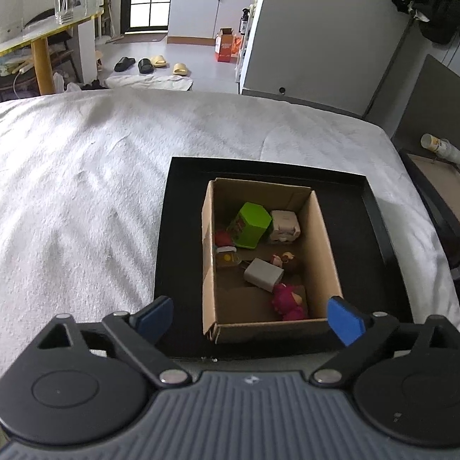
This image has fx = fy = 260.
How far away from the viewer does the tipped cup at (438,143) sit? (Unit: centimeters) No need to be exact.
approx. 79 centimeters
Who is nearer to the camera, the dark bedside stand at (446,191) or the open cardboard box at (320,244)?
the open cardboard box
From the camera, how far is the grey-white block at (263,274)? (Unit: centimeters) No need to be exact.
approx. 37 centimeters
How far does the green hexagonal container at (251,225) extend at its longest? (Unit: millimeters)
approx. 71 millimeters
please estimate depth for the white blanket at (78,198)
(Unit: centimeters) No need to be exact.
approx. 42 centimeters
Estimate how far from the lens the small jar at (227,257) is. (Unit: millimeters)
approx. 371 millimeters
